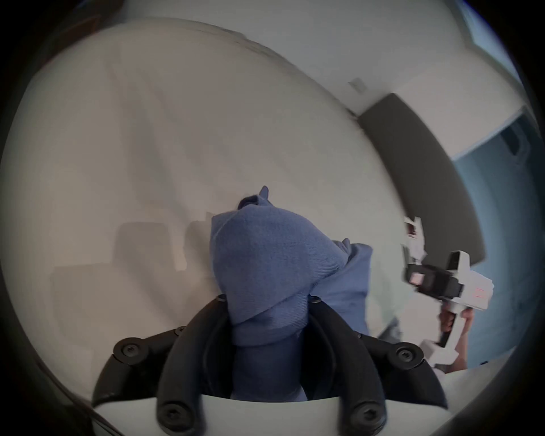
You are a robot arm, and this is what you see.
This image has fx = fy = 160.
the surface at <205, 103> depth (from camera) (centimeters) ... 20.4
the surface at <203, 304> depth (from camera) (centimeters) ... 12.1
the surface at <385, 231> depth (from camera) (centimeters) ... 42.9
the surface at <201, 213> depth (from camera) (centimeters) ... 14.9
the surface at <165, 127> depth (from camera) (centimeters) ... 15.2
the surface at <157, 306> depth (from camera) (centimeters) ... 9.8
